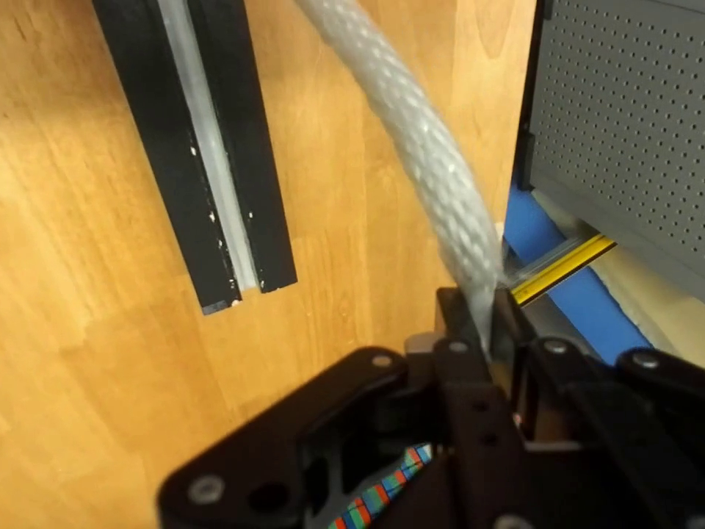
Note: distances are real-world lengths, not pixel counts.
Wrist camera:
The Euclidean distance from pixel (87, 209) to pixel (493, 497) measures thirty-five centimetres.
Looking through the camera, pixel (302, 231) is about forty-three centimetres away.
Of the two, pixel (87, 209) and pixel (559, 245), the farther is pixel (559, 245).
In this image, the depth of pixel (56, 43) is roughly thirty centimetres.
